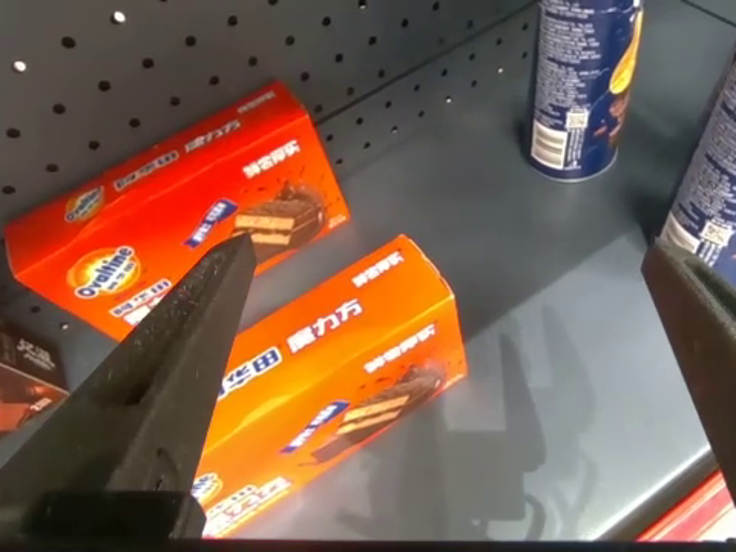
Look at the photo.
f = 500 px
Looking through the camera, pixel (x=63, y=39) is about 10 inches away.
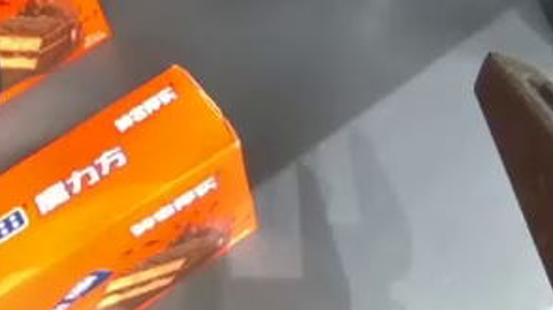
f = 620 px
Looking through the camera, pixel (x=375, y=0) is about 14 inches away.
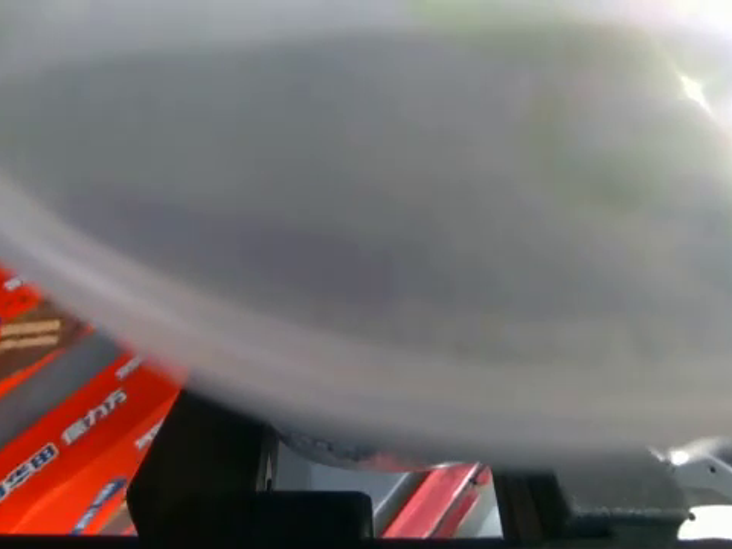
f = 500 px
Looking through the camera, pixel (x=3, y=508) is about 8 inches away.
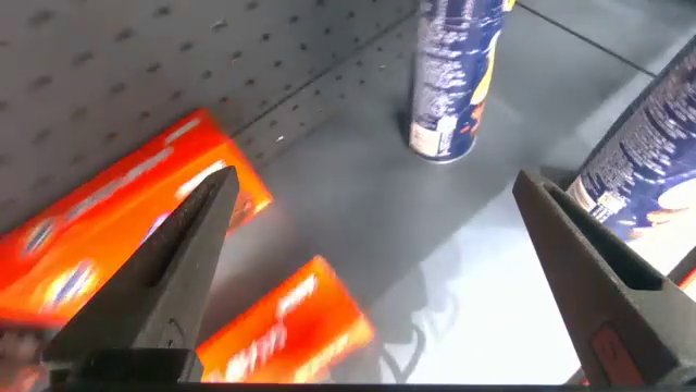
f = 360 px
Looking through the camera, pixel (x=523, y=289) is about 11 inches away.
